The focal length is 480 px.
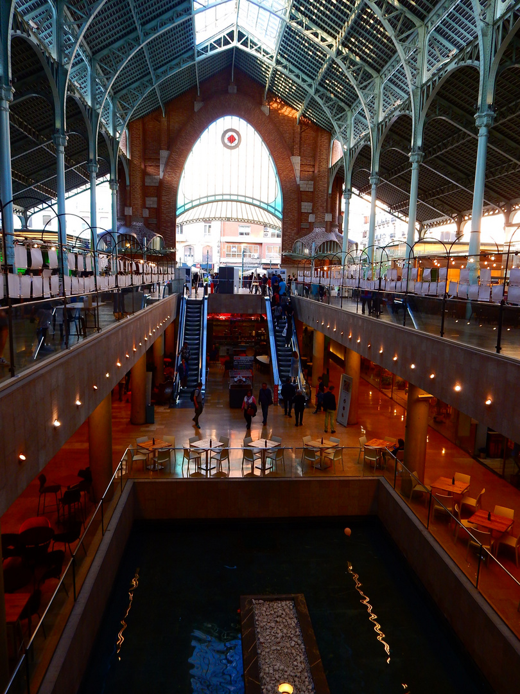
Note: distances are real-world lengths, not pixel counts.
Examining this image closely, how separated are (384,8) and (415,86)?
124 inches

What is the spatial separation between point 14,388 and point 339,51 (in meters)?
26.0

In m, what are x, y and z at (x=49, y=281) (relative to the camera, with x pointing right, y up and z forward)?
(-3.21, 0.99, 7.37)

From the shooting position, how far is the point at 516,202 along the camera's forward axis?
3086 cm

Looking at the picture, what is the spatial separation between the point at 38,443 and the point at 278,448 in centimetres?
738

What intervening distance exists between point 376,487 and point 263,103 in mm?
33775

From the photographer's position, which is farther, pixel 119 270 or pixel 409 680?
pixel 119 270

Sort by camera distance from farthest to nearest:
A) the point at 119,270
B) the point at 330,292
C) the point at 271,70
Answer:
the point at 271,70 > the point at 330,292 > the point at 119,270

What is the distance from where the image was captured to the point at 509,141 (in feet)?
77.5

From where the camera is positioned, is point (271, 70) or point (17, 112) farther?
point (271, 70)

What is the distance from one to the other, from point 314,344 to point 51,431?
736 inches

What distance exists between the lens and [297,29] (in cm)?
2453

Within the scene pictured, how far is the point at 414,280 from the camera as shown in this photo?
1222 cm

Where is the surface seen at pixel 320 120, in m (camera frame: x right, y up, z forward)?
(4.51, 16.83, 35.97)

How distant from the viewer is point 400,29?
2044 centimetres

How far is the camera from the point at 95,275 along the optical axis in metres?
9.95

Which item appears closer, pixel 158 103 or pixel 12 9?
pixel 12 9

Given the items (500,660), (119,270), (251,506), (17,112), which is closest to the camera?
(500,660)

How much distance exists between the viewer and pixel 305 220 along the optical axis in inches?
1510

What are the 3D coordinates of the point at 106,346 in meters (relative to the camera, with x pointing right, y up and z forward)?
(-2.74, 0.02, 8.65)

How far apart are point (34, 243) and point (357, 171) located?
32.9 metres

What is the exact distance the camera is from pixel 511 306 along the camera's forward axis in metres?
7.23

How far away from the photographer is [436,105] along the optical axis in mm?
22422
